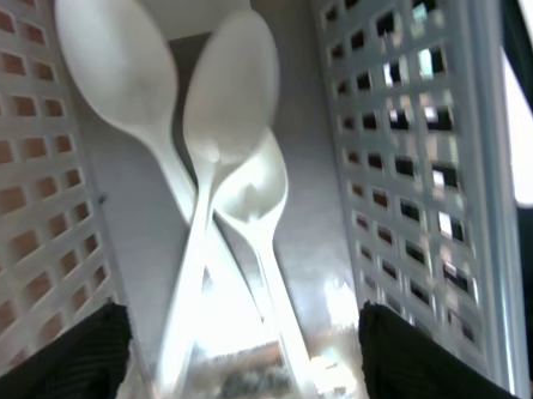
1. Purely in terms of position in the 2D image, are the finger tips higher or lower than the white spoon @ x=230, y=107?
lower
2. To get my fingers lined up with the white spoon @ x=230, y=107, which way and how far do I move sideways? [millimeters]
left: 3
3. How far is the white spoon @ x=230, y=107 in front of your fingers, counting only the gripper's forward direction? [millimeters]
79
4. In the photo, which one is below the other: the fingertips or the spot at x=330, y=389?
the spot at x=330, y=389
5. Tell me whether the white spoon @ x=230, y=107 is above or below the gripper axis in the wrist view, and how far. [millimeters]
up: 34
